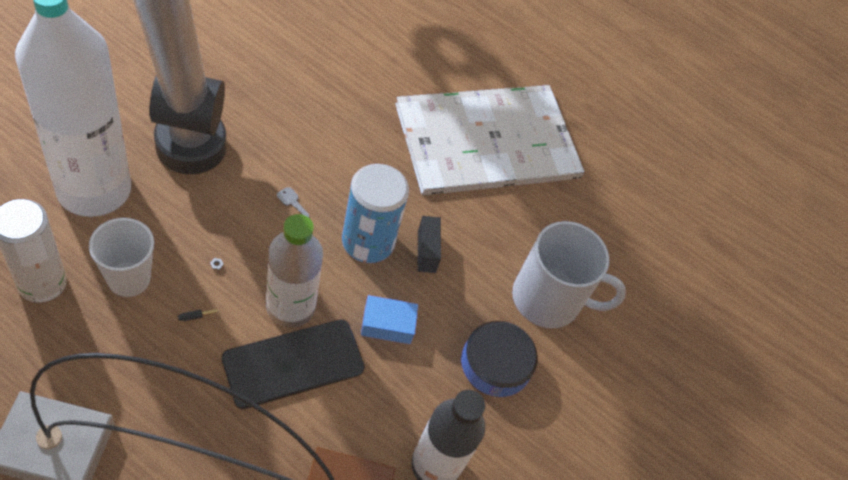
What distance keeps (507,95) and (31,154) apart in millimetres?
632

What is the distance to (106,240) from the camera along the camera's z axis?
1008mm

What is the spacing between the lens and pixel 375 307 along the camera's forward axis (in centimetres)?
105.2

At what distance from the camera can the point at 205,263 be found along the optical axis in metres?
1.075

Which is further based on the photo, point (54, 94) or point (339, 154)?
point (339, 154)

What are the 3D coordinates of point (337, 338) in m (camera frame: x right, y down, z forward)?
(-0.100, 0.113, 1.043)

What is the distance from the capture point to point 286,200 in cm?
113.8

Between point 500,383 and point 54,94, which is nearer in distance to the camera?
point 54,94

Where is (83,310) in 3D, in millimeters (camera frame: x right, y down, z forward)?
(-382, 79, 1017)

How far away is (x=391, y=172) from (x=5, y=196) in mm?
462

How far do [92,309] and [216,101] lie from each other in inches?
10.92

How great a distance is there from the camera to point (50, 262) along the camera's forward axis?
0.963 meters

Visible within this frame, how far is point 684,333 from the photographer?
3.732 feet

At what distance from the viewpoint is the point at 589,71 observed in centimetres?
135.5

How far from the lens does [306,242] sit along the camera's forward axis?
0.924 meters

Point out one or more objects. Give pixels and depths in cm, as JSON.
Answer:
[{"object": "plug", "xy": [194, 314], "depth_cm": 102.7}, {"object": "bottle", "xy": [450, 437], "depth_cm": 86.8}]

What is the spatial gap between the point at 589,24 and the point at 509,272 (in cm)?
48.6

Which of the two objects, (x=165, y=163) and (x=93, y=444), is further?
(x=165, y=163)
